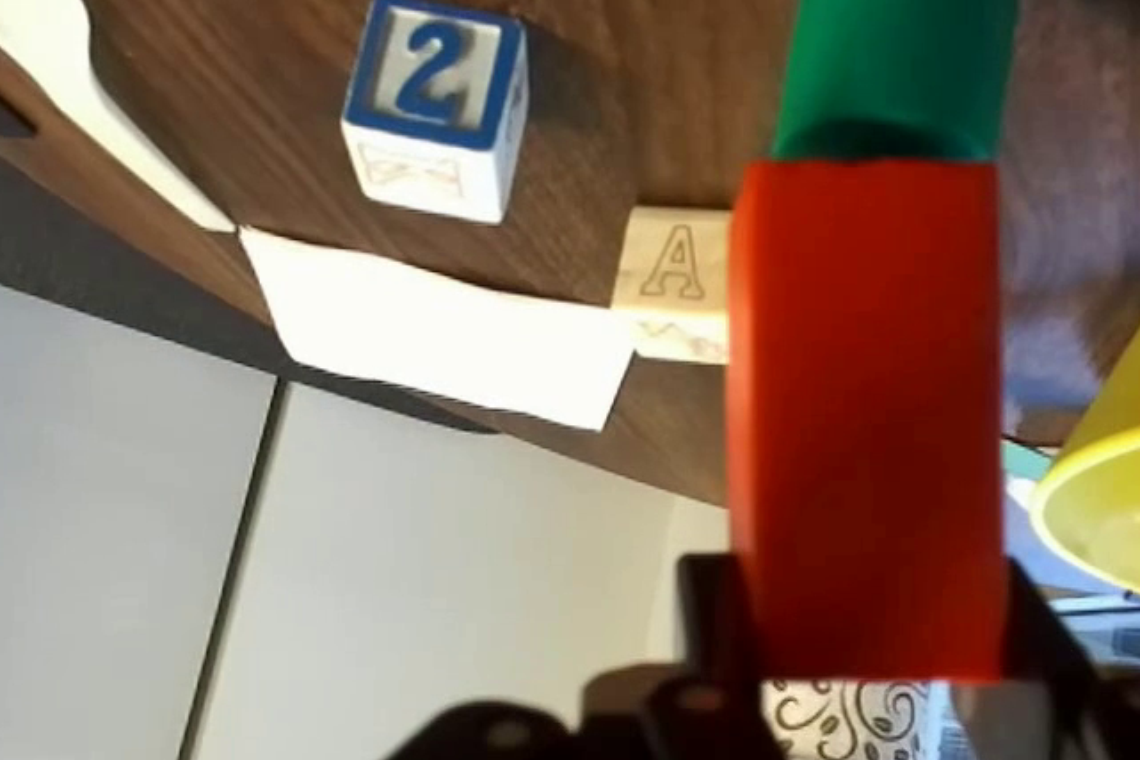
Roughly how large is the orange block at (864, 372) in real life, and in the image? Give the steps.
Actual size ≈ 6.0 cm
Edges: (861, 163), (869, 679)
Size in the image = sqrt((869 - 861)^2 + (679 - 163)^2) = 516 px
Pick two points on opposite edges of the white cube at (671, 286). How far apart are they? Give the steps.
Actual size ≈ 3.7 cm
Edges: (668, 358), (676, 208)
Size in the image = sqrt((676 - 668)^2 + (358 - 208)^2) = 150 px
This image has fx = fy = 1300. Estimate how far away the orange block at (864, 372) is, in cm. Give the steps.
Depth = focal length * actual size / size in the image = 1300 * 6.0 / 516 = 15.1 cm
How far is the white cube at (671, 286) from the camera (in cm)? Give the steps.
Depth = focal length * actual size / size in the image = 1300 * 3.7 / 150 = 32.1 cm
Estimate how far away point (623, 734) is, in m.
0.128
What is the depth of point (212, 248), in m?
0.408
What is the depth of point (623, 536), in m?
1.928
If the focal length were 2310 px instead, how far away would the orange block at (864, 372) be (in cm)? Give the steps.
Depth = focal length * actual size / size in the image = 2310 * 6.0 / 516 = 26.9 cm
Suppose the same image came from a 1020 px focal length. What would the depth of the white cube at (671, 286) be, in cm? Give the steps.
Depth = focal length * actual size / size in the image = 1020 * 3.7 / 150 = 25.2 cm
